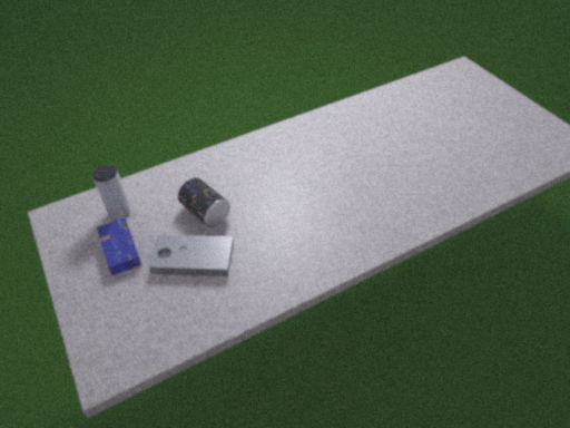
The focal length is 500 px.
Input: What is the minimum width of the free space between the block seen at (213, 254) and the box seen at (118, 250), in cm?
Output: 2.5 centimeters
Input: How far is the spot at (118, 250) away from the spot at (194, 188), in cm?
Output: 21.0 centimeters
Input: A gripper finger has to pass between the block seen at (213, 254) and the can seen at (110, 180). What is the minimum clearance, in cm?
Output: 11.4 centimeters
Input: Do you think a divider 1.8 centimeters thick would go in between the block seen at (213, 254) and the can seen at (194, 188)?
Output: yes
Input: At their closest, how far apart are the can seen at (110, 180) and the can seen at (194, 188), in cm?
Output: 11.5 centimeters
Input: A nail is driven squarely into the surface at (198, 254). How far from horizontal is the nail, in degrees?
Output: 90 deg
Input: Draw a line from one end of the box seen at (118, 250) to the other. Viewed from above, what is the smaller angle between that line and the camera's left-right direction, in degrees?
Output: 65 deg
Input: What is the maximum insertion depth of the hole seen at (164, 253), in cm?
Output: 1.3 centimeters
